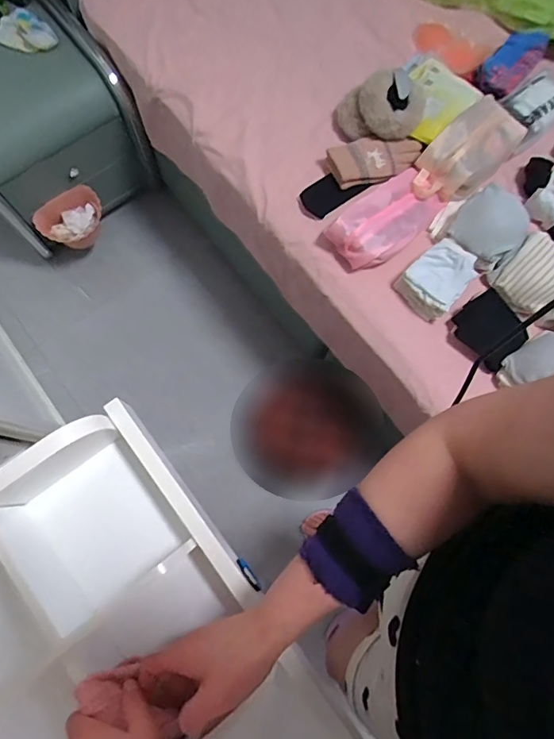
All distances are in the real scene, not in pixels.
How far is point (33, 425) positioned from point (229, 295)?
2.208 feet

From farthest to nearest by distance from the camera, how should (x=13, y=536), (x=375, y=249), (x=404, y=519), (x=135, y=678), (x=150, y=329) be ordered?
1. (x=150, y=329)
2. (x=375, y=249)
3. (x=13, y=536)
4. (x=135, y=678)
5. (x=404, y=519)

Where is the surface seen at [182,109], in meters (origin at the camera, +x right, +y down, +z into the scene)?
(-0.207, -0.567, 1.022)

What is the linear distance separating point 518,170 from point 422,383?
20.21 inches

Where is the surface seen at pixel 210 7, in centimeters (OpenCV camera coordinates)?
(-16.3, -89.1, 115.1)

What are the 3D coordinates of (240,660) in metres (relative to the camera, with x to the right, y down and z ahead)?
(-0.029, 0.231, 0.376)

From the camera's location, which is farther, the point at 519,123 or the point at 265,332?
the point at 265,332

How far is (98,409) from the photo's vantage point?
1478mm

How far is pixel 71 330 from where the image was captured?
4.887 feet

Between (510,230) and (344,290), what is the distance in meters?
0.362

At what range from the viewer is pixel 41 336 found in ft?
4.880

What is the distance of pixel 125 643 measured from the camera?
1.588 feet

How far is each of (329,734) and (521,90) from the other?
3.960ft

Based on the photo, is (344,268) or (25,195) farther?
(25,195)

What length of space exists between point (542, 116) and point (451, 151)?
248 millimetres

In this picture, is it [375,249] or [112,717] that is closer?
[112,717]

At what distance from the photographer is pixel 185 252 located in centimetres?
140.4

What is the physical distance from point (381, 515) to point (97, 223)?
1.294m

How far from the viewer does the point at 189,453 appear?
1.518 m

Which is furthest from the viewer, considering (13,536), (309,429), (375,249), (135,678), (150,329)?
(150,329)

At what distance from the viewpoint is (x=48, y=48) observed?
1163 mm

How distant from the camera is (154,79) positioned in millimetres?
1068

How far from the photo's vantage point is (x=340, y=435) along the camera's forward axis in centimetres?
131.3
